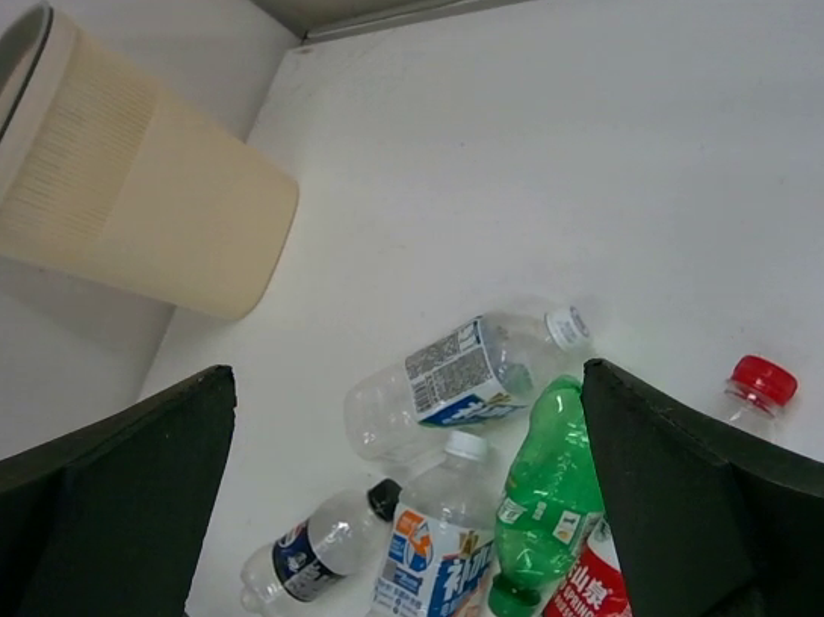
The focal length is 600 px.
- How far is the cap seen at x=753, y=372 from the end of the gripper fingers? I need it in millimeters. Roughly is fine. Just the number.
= 252
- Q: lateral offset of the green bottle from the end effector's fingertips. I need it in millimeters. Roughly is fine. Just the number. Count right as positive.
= 79
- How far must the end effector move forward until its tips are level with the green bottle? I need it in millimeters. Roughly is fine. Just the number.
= 52
